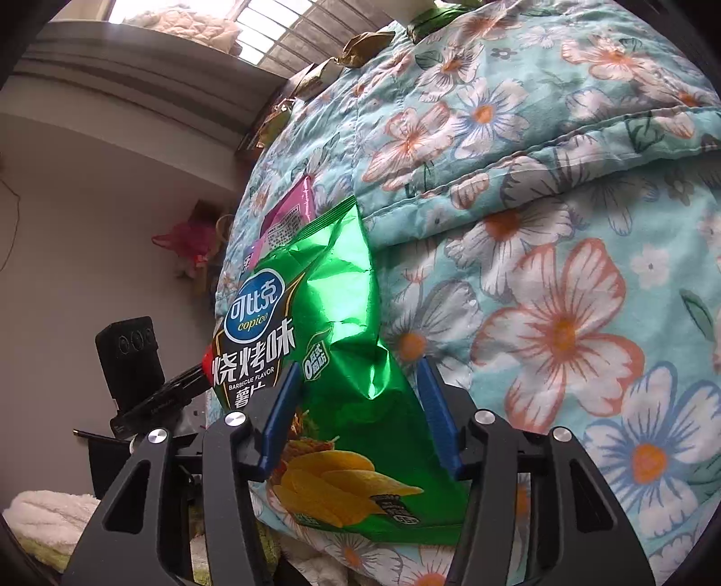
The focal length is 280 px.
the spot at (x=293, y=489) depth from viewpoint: 0.116 m
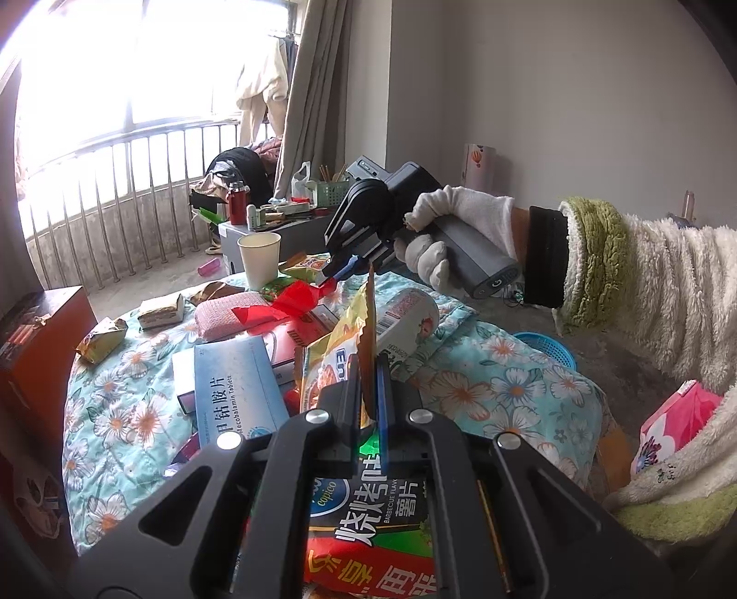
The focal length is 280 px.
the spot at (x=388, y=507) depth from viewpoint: 0.137 m
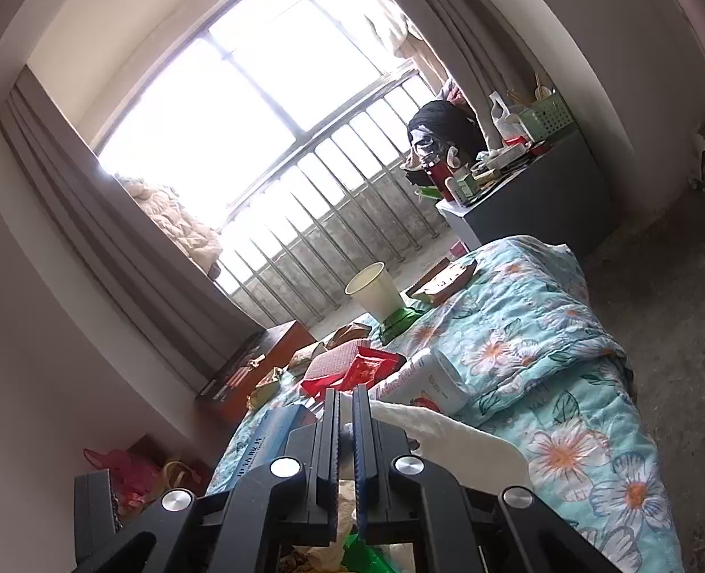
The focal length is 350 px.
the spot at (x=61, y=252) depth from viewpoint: 1.223 m
